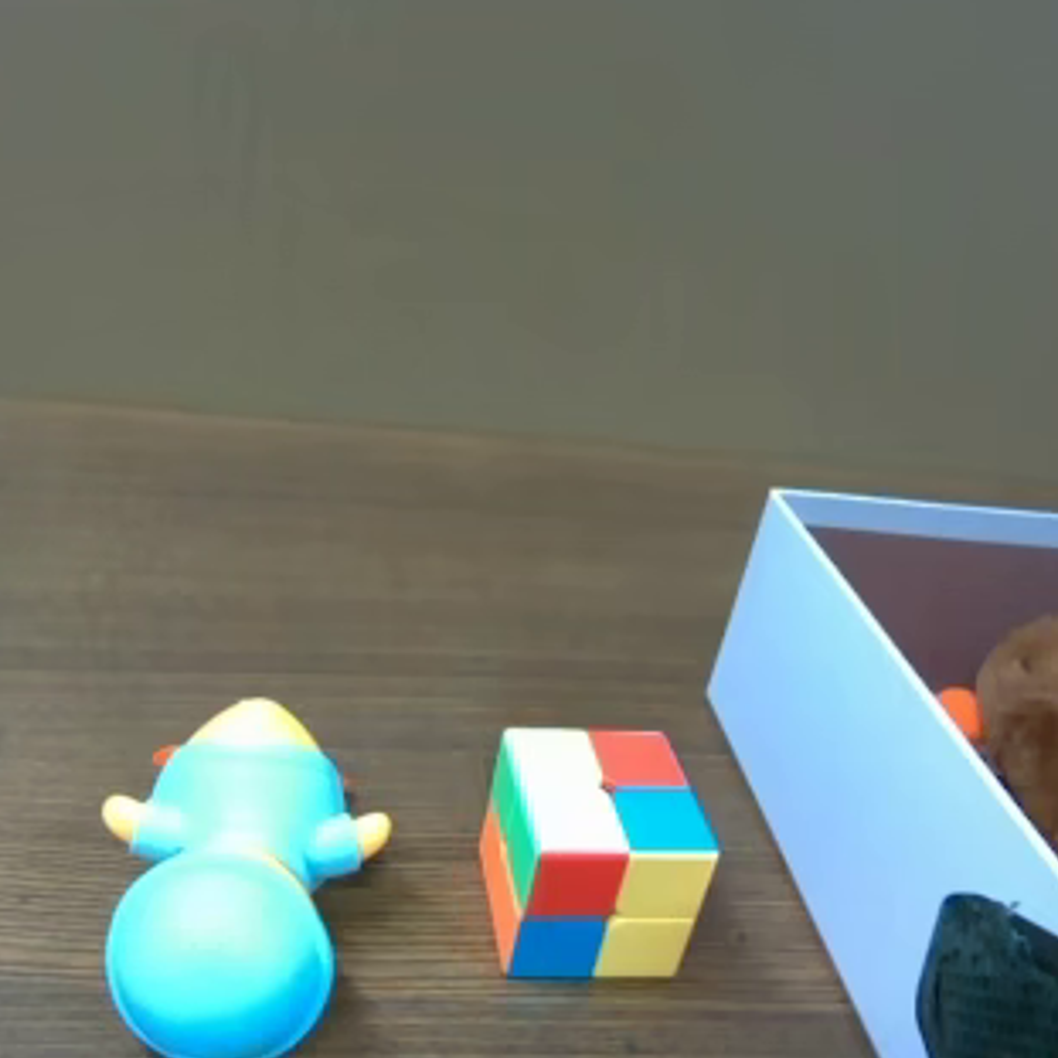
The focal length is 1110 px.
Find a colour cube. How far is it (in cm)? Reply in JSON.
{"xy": [597, 841], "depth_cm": 28.1}
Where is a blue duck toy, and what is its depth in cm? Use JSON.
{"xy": [219, 964], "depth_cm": 24.7}
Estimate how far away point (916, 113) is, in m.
0.558
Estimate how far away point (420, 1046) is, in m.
0.281
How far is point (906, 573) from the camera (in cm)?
40.2
